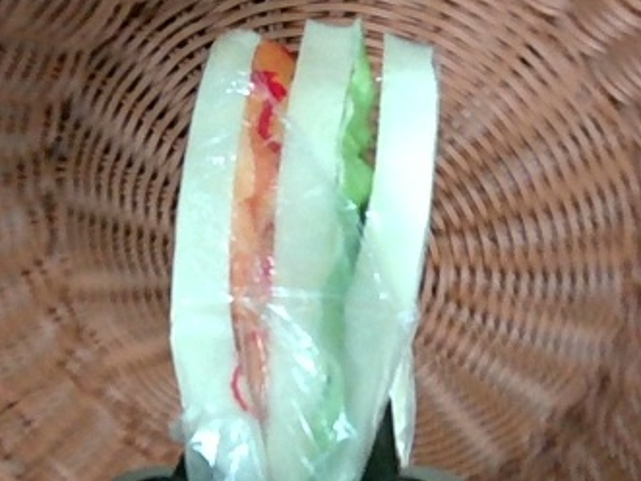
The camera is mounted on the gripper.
Prompt: distance from camera to the point at (502, 55) (mm)?
Response: 240mm

Prompt: distance from camera to the point at (97, 284) (mm)?
Response: 295mm

Prompt: distance from camera to the point at (543, 127) (mm)?
Response: 247mm

Prompt: distance from camera to the point at (386, 416) (mm)?
Response: 142mm

Prompt: distance from camera to the point at (591, 478) (mm)?
Response: 272mm

Prompt: distance from camera to the point at (312, 111) (mm)?
Response: 140mm

Prompt: How far does the camera sit from the point at (117, 138) (mm)?
Response: 270mm

